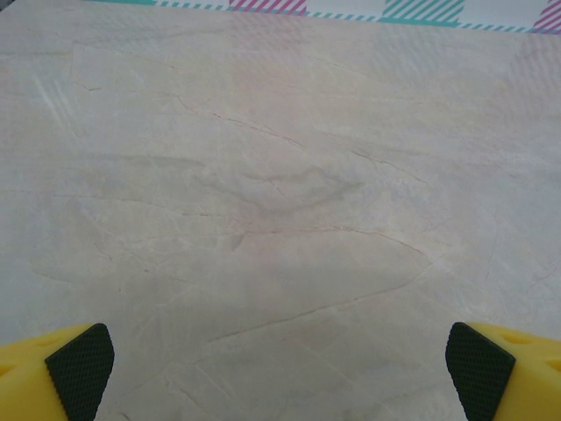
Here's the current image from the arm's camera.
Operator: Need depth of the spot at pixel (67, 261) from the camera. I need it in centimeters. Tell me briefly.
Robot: Approximately 16.8 centimeters.
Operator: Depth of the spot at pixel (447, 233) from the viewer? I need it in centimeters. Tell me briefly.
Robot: Somewhere near 19.1 centimeters.
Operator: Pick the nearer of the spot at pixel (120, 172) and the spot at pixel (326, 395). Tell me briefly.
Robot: I'd say the spot at pixel (326, 395).
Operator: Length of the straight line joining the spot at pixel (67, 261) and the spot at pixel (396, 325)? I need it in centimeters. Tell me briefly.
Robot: Roughly 16.1 centimeters in a straight line.
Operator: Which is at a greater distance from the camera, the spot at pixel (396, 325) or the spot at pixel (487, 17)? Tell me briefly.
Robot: Probably the spot at pixel (487, 17).
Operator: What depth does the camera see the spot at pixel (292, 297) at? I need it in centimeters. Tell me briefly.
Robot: 16.3 centimeters, roughly.
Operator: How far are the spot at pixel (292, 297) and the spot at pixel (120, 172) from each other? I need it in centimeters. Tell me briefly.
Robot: About 12.7 centimeters.
